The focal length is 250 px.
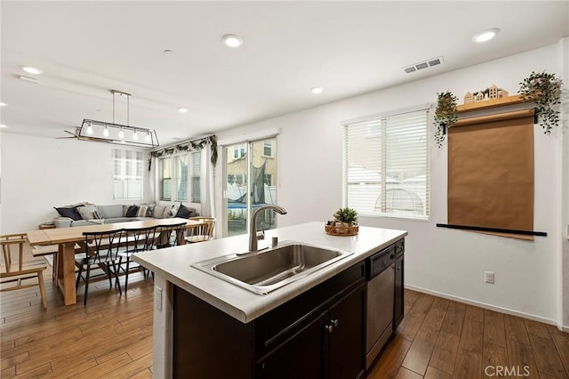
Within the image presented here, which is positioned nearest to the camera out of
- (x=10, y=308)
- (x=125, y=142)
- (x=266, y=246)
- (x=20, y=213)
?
(x=266, y=246)

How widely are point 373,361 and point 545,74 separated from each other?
3.02 m

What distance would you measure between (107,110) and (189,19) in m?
3.26

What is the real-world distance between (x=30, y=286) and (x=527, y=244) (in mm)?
5053

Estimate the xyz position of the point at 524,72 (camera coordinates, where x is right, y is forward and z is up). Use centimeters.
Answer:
(240, 251, 117)

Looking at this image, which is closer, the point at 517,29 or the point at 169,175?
the point at 517,29

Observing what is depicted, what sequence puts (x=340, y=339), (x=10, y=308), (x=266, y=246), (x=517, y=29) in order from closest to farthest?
(x=340, y=339) < (x=266, y=246) < (x=517, y=29) < (x=10, y=308)

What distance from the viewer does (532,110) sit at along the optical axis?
2.41 metres

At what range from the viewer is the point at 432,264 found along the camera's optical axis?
3053 mm

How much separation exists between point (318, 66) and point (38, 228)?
7670mm

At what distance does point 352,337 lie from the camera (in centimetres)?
152

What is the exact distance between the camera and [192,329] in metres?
1.19

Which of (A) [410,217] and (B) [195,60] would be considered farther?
(A) [410,217]

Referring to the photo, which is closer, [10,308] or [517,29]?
[517,29]

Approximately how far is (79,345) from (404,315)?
2929mm

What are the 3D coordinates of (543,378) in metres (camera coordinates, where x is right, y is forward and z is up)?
(1.79, 1.73, -1.30)

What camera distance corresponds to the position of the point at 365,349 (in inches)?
65.7

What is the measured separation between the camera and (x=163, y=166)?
7.98 metres

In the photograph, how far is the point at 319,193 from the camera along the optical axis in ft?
13.5

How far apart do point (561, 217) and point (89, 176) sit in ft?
30.6

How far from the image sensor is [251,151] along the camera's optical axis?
5.38m

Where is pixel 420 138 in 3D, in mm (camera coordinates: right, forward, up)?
(1715, 3166, 647)

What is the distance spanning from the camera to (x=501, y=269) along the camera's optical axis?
8.62ft
